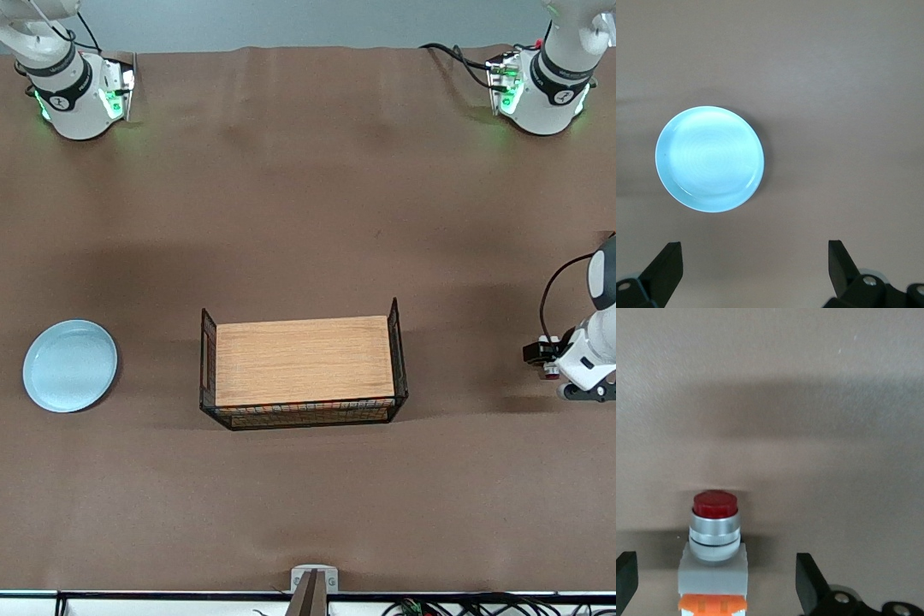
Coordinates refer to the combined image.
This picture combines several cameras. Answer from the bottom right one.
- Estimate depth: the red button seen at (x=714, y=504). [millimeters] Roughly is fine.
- Around 136 mm.
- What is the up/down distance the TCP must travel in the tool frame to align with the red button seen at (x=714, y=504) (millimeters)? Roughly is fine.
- 45 mm up in the wrist view.
